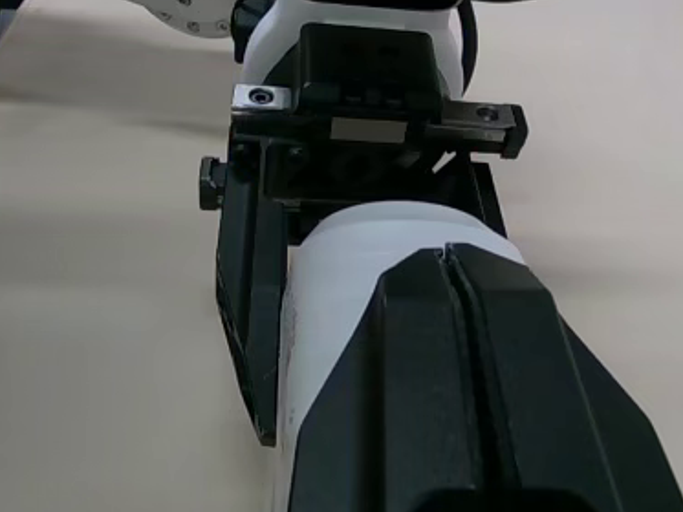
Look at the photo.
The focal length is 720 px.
In the comparison between the point at 284,262 and the point at 21,13, the closer to the camera is the point at 284,262.
The Euclidean distance from the point at 436,35 to the point at 284,262 measures 7.4 cm.
Measured from the camera, the point at 433,352 is 6.7 cm away.
Relative to the camera, the point at 346,147 sits at a depth of 16.9 cm.
The distance between the lens and the point at 436,35 is 18.5 cm.
